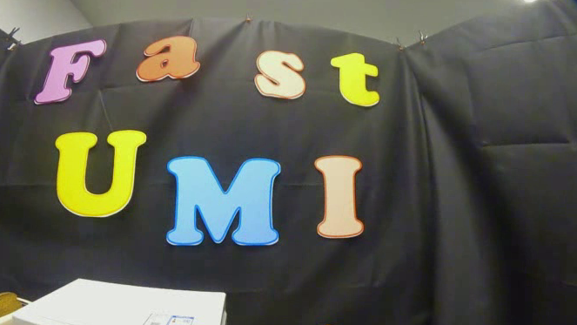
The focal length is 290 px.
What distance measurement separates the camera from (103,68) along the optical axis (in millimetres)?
831

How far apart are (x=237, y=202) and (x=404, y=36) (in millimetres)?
1234

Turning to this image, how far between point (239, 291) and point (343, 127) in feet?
2.383

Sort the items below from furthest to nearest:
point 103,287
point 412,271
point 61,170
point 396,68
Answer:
point 396,68, point 412,271, point 61,170, point 103,287

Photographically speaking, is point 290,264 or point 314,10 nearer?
point 290,264

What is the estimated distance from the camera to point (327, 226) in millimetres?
890

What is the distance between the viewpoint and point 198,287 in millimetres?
745

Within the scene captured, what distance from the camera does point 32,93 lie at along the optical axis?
72.1cm

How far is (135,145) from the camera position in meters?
0.797

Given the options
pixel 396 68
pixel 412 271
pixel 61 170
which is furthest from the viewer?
pixel 396 68

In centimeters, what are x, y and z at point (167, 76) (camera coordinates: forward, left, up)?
(88.3, 40.4, 36.5)

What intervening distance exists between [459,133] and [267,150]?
2.250ft

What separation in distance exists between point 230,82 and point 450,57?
876 millimetres

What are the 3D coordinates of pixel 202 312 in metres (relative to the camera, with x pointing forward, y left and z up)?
(0.474, 0.172, -0.344)

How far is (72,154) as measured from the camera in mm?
726

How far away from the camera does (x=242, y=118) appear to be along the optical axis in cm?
91.3

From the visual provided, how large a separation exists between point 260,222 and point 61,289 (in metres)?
0.622

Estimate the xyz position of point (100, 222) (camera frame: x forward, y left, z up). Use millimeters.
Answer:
(710, 585, -189)

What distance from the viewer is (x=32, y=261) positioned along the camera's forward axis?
575 millimetres

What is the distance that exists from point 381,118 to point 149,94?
0.849 m

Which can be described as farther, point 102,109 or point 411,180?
point 411,180

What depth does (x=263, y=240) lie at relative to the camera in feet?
2.721
